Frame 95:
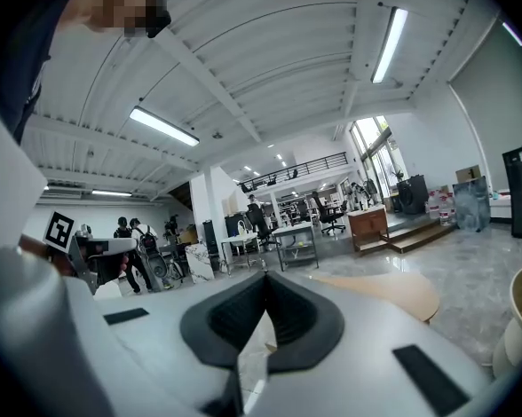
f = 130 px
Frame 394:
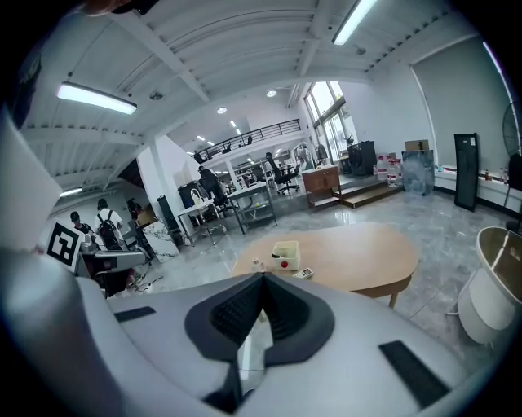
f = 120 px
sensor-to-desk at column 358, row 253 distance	1.7 ft.
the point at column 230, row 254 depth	5.8 ft.
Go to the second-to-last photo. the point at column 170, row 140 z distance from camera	7.1 ft.
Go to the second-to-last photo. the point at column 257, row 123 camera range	7.7 ft.
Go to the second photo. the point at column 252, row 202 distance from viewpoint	7.7 ft.
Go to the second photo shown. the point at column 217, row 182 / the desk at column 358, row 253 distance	8.5 ft.
